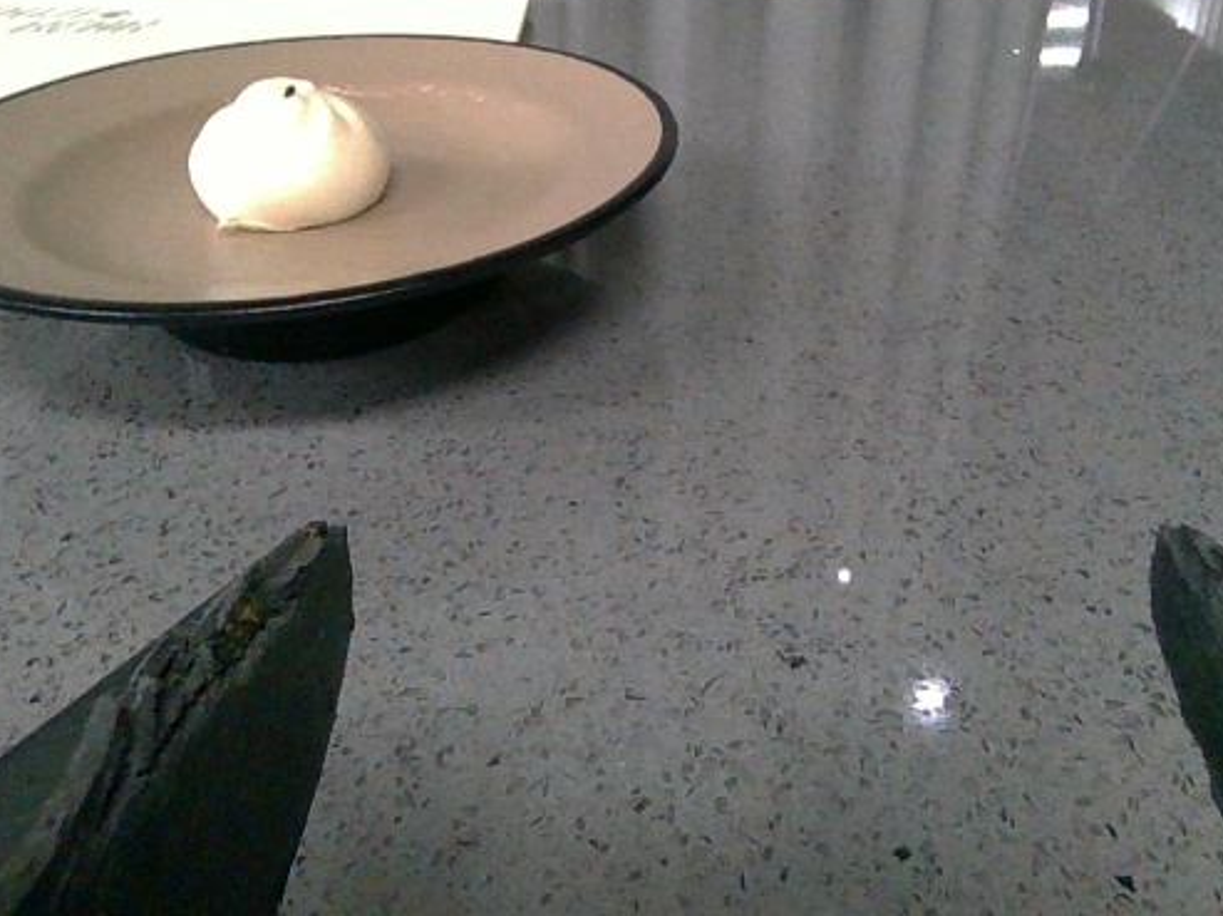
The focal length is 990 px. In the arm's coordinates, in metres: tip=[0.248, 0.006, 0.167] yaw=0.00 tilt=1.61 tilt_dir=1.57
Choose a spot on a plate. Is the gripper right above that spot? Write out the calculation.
Plate: pixel (53, 207)
Where the gripper would land: below the image
Offset right in the image ≈ -0.189 m
Offset up in the image ≈ 0.202 m
Image right, in the arm's axes = (cos(yaw), sin(yaw)) = (cos(0.00), sin(0.00)) = (1.000, 0.000)
Image up, in the arm's axes = (-sin(yaw), cos(yaw)) = (0.000, 1.000)
Move = offset right * image right + offset up * image up = -0.189 * (1.000, 0.000) + 0.202 * (0.000, 1.000) = (-0.189, 0.202) m
Goal = tip + move = (0.248, 0.006) + (-0.189, 0.202) = (0.059, 0.208) m
Distance to move = sqrt((-0.189)^2 + 0.202^2) = 0.277 m
Lined up (within 0.02 m)? 0.277 >= 0.02, so no
